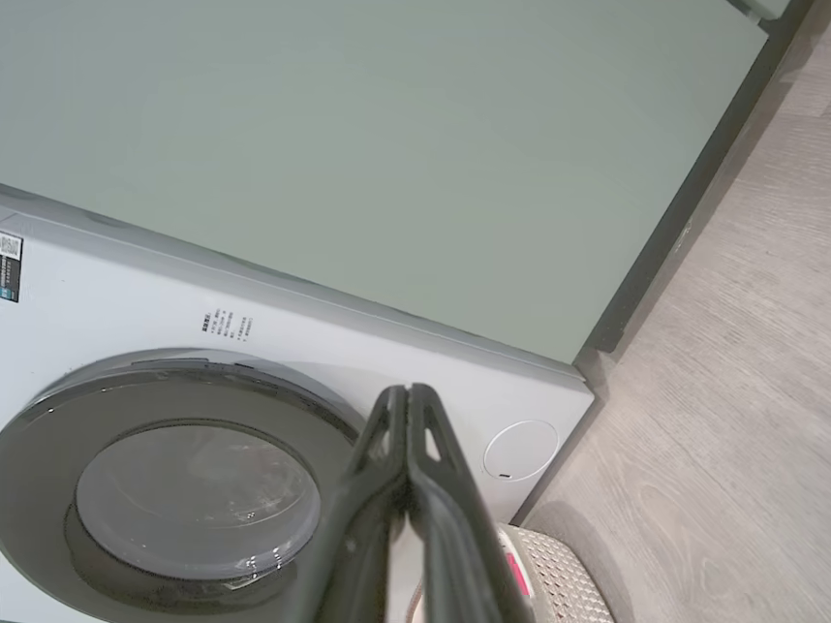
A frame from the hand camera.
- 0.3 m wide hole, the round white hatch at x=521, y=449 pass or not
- yes
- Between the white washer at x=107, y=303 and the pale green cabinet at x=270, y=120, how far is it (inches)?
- 9.8 in
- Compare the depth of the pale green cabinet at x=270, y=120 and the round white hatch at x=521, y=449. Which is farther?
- the round white hatch
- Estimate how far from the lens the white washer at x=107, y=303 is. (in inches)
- 19.1 in
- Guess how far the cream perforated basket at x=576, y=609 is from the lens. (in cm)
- 55.5 cm
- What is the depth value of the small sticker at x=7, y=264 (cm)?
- 44.9 cm
